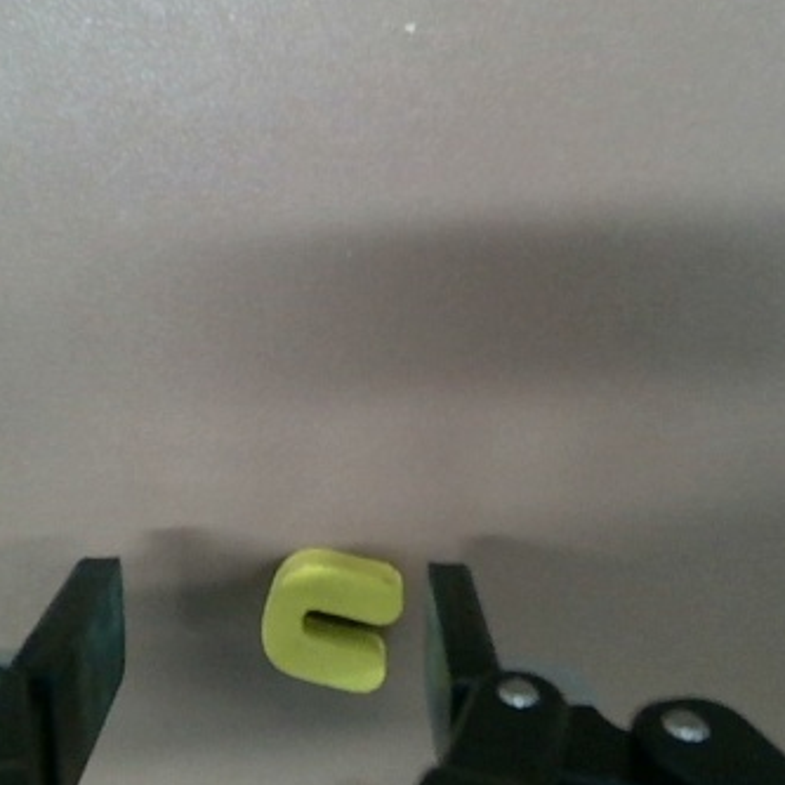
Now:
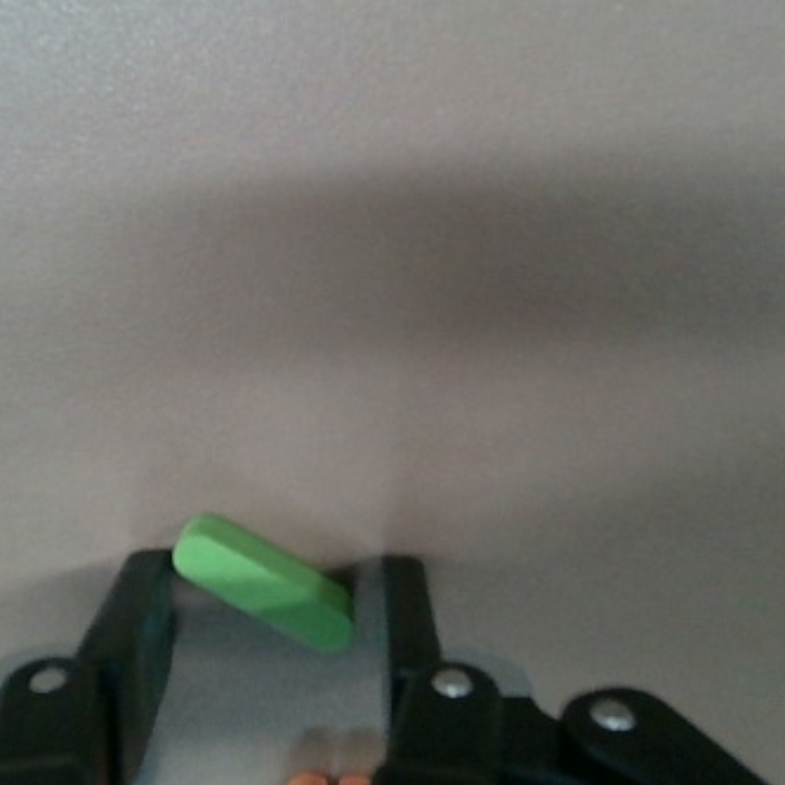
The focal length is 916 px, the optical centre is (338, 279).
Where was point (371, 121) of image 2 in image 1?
[507, 517]
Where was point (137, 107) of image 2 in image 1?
[315, 495]
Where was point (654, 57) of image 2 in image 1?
[748, 480]
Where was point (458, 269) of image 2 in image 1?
[573, 638]
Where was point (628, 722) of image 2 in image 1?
on the gripper
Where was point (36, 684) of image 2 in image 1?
on the gripper
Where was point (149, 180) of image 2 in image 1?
[320, 552]
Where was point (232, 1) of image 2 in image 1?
[399, 418]
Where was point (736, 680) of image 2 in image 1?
out of view
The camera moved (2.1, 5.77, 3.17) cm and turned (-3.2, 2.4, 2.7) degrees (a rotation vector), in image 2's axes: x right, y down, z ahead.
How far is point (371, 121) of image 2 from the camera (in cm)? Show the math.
Match in image 1: (507, 517)
Lens distortion: small
Without the rotation = (507, 517) rotated by (3.2, -2.4, -2.7) degrees = (475, 455)
Shift in y = 455 - 121 = 334 px
Pixels from centre = 455 - 279 = 176 px
Depth = (focal length * move down - pixels from centre * move ahead) / shift = (916 * 5.77 - 176 * 3.17) / 334 = (5285.32 - 557.92) / 334 = 4727.4 / 334 = 14.2 cm
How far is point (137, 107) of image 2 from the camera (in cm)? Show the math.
Match in image 1: (315, 495)
Lens distortion: small
Without the rotation = (315, 495) rotated by (3.2, -2.4, -2.7) degrees = (286, 444)
Shift in y = 444 - 107 = 337 px
Pixels from centre = 444 - 279 = 165 px
Depth = (focal length * move down - pixels from centre * move ahead) / shift = (916 * 5.77 - 165 * 3.17) / 337 = (5285.32 - 523.05) / 337 = 4762.27 / 337 = 14.1 cm
